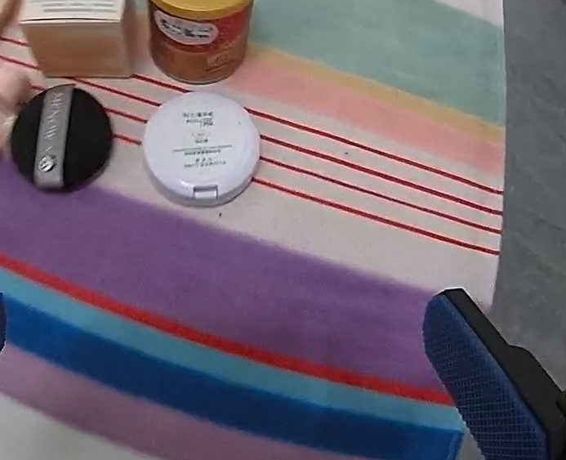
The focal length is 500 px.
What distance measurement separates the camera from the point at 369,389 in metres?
0.231

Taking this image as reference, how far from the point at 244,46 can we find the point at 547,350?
758 millimetres

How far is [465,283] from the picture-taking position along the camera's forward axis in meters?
0.255

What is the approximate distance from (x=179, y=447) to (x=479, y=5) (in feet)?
1.101

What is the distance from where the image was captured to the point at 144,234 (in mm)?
233

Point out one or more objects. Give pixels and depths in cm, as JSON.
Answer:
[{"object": "striped cloth", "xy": [291, 283], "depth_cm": 24.0}]

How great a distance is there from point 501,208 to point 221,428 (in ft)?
0.622

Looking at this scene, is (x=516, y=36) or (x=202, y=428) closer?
(x=202, y=428)

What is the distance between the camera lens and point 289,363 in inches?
8.99

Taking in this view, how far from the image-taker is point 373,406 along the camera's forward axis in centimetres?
22.9

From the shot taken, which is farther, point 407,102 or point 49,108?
point 407,102

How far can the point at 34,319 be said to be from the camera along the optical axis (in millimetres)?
212

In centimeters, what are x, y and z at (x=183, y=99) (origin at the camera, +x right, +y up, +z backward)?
(-4.9, 6.4, -24.0)

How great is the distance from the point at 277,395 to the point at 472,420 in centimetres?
14.2

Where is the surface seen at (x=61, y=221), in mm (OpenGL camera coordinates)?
(-106, 2, -227)

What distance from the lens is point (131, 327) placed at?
220 mm

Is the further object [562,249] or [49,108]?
[562,249]

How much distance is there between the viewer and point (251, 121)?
0.800 ft
